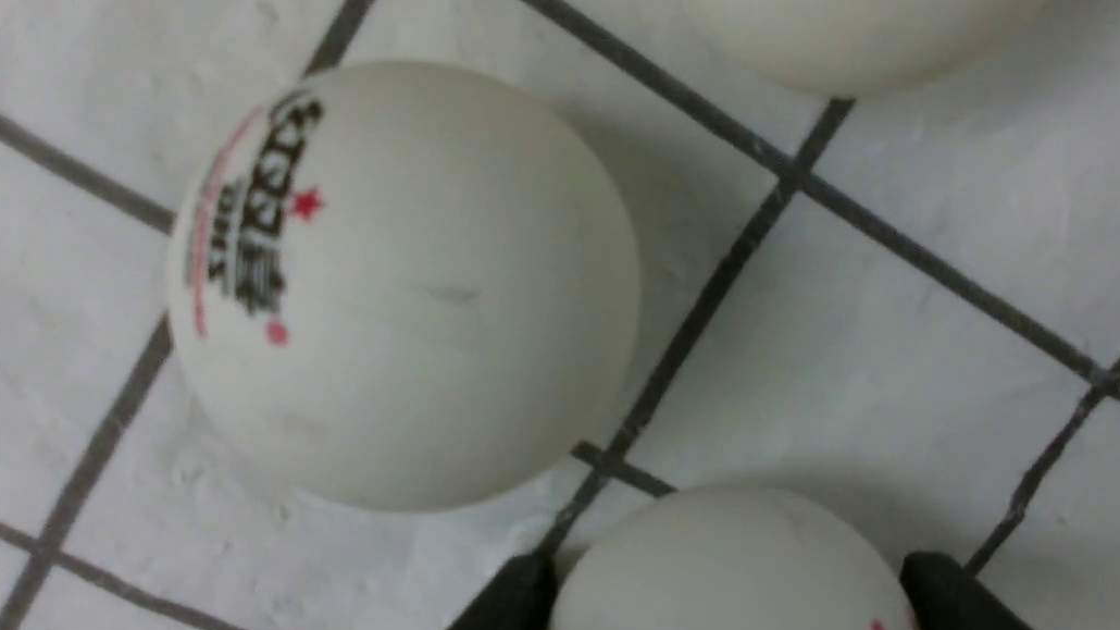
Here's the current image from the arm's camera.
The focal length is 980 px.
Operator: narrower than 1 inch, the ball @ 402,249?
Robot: no
